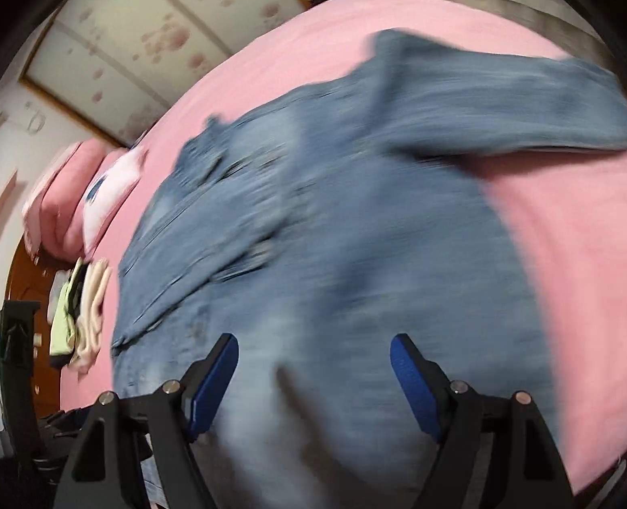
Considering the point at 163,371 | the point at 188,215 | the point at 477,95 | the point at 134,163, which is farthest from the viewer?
the point at 134,163

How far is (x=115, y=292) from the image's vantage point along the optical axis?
0.430 meters

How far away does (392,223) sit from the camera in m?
0.160

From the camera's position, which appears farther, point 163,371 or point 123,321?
point 123,321

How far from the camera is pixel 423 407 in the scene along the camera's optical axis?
6.8 cm

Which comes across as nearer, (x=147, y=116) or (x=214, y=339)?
(x=214, y=339)

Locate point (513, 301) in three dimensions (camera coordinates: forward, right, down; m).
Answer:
(0.104, 0.114, 0.024)

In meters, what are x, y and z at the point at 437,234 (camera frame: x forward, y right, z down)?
(0.143, 0.079, -0.013)

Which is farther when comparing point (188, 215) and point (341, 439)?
point (188, 215)

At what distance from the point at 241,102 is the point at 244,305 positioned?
17.41 inches

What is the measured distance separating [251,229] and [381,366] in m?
0.171

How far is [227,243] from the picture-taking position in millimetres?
245

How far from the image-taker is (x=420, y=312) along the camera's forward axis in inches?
5.11

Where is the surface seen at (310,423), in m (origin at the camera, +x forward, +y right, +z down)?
(0.130, -0.002, 0.107)

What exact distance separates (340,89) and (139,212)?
1.817 feet

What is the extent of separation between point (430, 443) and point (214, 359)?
123mm

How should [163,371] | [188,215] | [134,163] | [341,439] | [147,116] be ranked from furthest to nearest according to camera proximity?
[147,116] > [134,163] > [188,215] > [163,371] > [341,439]

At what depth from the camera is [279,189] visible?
0.789ft

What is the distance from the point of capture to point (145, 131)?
161.7cm

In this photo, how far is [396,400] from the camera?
0.382 ft

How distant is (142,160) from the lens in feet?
2.765

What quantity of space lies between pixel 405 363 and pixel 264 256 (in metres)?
0.152

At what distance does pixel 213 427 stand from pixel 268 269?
0.490ft
